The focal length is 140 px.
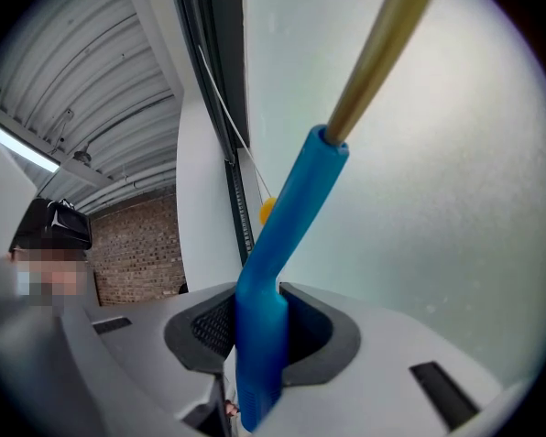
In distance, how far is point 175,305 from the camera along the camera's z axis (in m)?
0.060

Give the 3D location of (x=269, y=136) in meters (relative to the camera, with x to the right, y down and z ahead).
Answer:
(-0.010, -0.293, 0.453)

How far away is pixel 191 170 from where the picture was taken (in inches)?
21.13

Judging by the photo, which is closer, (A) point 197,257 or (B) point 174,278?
(A) point 197,257

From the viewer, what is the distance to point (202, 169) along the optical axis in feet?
1.778

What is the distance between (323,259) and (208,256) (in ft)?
1.330

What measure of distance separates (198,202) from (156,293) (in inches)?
69.22

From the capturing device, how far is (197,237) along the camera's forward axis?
19.42 inches

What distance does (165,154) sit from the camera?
142.4cm

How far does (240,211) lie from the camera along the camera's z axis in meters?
0.464

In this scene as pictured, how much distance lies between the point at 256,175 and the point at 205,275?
1.358 feet

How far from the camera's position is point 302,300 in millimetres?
77

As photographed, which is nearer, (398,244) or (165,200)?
(398,244)

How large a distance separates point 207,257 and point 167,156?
1734 millimetres

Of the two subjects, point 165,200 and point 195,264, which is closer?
point 195,264

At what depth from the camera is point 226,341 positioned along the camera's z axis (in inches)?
2.97

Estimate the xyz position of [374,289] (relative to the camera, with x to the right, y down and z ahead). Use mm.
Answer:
(360, 249, 403)
